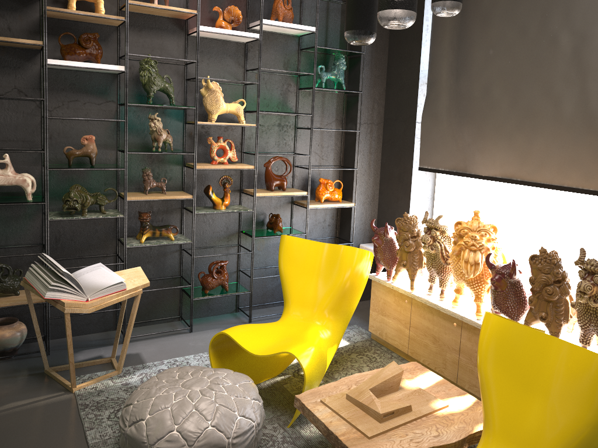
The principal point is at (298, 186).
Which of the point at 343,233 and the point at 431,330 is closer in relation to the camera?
the point at 431,330

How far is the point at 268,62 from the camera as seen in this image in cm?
433

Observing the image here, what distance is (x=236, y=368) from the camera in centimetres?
319

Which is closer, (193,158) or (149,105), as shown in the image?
(149,105)

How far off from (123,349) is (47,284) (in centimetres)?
67

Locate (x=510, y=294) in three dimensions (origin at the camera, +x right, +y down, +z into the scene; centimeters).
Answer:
(116, 59, 283)

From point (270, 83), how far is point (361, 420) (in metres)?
2.84

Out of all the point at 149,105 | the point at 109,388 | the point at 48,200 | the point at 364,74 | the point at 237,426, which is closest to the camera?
the point at 237,426

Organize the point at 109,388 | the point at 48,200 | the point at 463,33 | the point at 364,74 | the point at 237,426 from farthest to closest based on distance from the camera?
the point at 364,74, the point at 463,33, the point at 48,200, the point at 109,388, the point at 237,426

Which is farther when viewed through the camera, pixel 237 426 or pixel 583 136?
pixel 583 136

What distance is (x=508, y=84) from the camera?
3.58 metres

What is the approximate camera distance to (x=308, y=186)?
4.35 meters

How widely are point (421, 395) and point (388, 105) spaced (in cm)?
278

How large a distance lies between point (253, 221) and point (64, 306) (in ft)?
5.27

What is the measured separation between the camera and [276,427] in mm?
2784

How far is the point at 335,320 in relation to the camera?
3.28 m

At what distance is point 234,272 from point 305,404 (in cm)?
205

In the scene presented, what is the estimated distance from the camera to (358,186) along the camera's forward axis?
4722mm

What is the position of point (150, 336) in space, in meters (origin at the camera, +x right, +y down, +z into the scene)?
(-1.12, 1.13, 3.89)

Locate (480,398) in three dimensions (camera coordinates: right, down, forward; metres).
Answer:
(1.09, 1.28, 3.11)

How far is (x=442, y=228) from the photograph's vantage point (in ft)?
10.8

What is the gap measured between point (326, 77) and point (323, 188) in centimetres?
96

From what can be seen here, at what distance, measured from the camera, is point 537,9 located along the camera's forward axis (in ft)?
11.1
